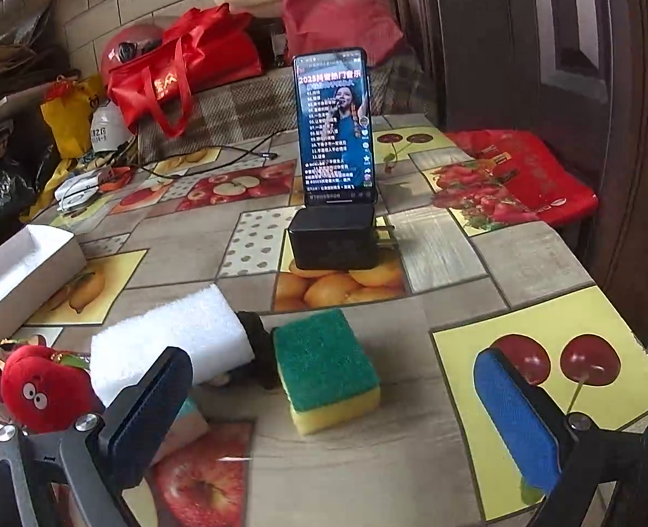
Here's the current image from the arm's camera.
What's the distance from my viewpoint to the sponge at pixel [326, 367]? approx. 15.9 centimetres
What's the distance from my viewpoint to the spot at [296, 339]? approx. 17.7 centimetres
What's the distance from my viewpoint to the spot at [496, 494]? approx. 10.8 centimetres
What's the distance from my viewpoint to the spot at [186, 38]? approx. 61.5 centimetres
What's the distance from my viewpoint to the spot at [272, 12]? approx. 69.3 centimetres
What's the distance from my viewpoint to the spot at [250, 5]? approx. 66.0 centimetres
